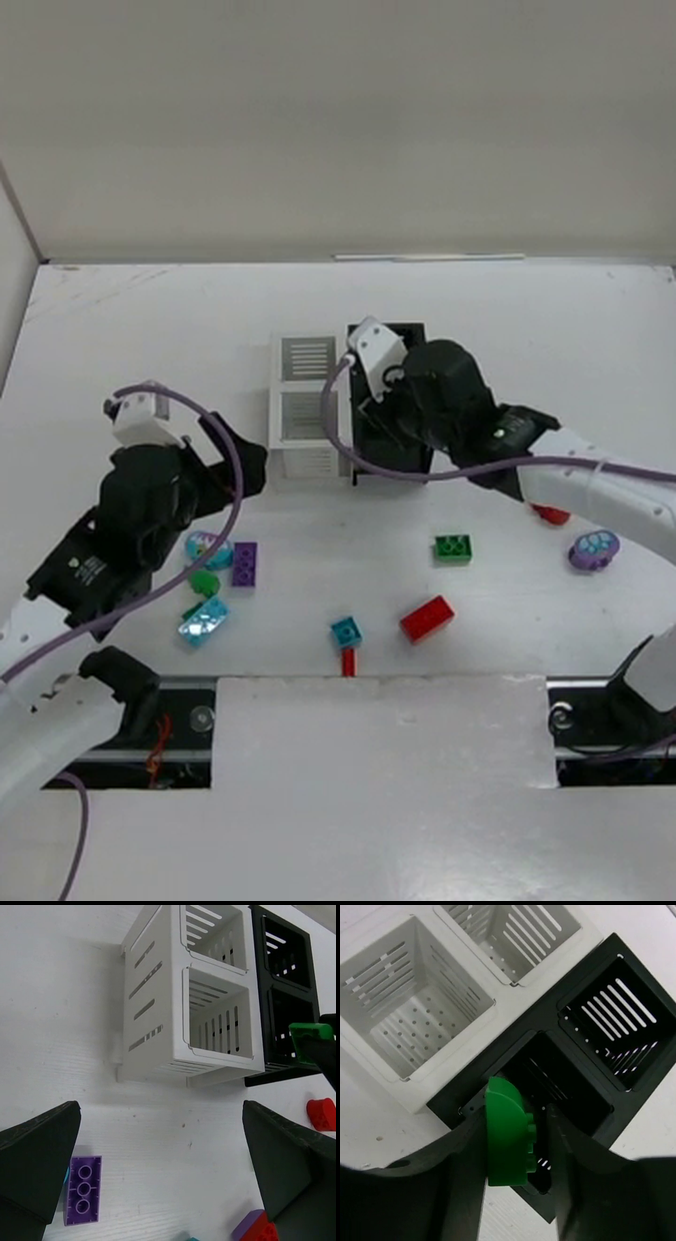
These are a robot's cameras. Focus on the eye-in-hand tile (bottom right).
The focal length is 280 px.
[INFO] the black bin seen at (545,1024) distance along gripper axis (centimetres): 6.5
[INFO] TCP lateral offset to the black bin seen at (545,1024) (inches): 0.7 to the right
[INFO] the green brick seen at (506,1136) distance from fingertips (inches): 0.9
